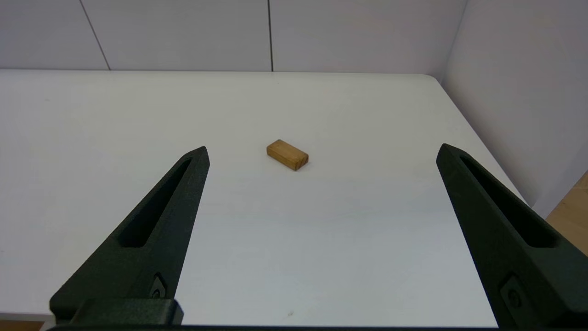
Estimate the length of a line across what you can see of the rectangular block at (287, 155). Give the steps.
Actual size ≈ 6.2 cm
Endpoints: (269, 145), (305, 165)
Size in pixels = √((305 − 269)² + (165 − 145)²) = 41 px
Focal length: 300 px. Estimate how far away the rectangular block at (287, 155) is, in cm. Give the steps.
Distance = focal length × actual size / size in pixels = 300 × 6.2 / 41 = 45.4 cm
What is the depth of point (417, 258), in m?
0.306
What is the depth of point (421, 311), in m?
0.264
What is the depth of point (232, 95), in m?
0.600
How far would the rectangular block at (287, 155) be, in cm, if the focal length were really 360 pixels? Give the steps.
Distance = focal length × actual size / size in pixels = 360 × 6.2 / 41 = 54.4 cm
